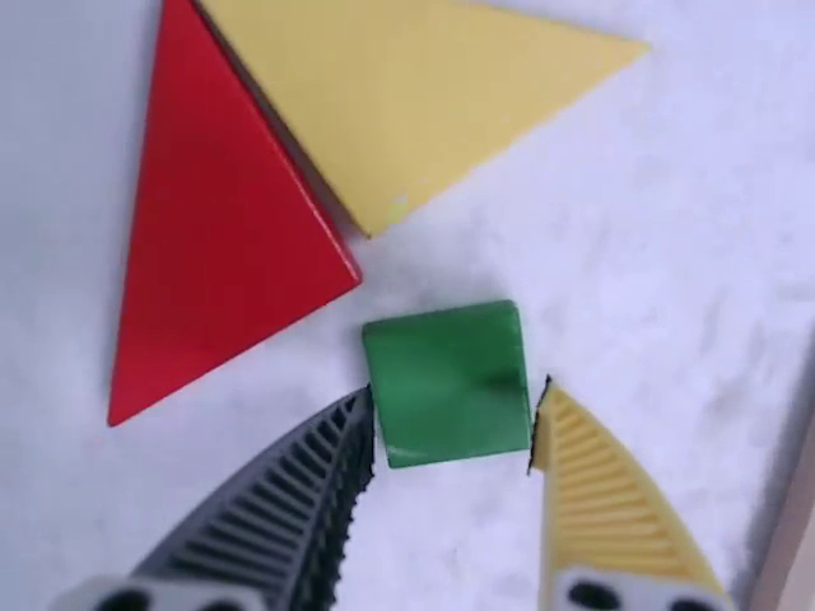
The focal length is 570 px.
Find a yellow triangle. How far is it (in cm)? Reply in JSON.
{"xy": [408, 89], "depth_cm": 11.5}
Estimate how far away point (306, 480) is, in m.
0.097
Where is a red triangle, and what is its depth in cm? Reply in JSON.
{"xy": [218, 243], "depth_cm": 12.2}
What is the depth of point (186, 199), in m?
0.120
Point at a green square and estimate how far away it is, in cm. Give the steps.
Position in the image: (446, 363)
Edge pixels: (438, 311), (461, 458)
Size in pixels = √((461 - 438)² + (458 - 311)²) = 149 px
Physical size ≈ 3.6 cm
Distance from the camera = focal length · physical size / size in pixels = 570 · 3.6 / 149 = 13.8 cm
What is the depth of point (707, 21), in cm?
12.1
